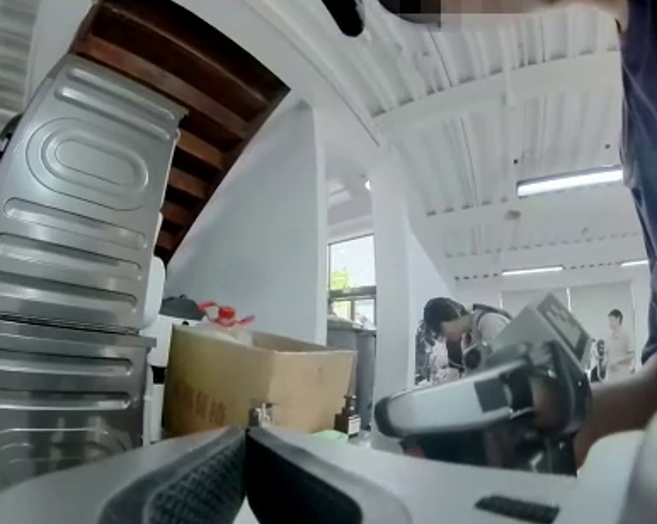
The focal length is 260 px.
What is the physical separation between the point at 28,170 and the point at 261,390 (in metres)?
0.839

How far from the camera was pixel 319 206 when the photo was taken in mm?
1436

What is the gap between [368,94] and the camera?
1876mm

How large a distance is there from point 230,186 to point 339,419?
1.804 m

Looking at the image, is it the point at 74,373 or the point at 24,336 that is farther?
the point at 74,373

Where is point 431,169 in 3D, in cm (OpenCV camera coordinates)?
(109.7, -97.3, 276.5)

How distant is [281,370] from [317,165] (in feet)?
4.006

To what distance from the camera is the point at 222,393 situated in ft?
2.069

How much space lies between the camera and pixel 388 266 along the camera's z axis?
2047 mm

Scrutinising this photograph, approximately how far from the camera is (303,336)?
4.053 ft

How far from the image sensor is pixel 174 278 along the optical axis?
2.071 m

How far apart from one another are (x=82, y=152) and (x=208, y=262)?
1.415 m

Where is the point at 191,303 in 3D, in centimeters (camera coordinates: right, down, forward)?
(-78.6, 23.0, 132.5)

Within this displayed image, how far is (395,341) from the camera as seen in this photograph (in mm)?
1852

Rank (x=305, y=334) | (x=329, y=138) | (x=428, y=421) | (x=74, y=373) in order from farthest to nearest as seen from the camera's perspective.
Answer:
1. (x=329, y=138)
2. (x=305, y=334)
3. (x=74, y=373)
4. (x=428, y=421)

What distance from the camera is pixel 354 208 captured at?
3713 mm

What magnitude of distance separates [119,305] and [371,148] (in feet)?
6.770

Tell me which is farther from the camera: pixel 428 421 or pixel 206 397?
pixel 206 397

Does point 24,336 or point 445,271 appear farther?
point 445,271

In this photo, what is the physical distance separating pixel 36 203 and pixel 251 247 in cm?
125.3

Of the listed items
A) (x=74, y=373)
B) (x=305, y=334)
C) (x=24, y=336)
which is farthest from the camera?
(x=305, y=334)

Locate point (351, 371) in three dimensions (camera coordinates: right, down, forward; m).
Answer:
(0.106, 0.426, 0.977)

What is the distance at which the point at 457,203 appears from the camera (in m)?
3.392
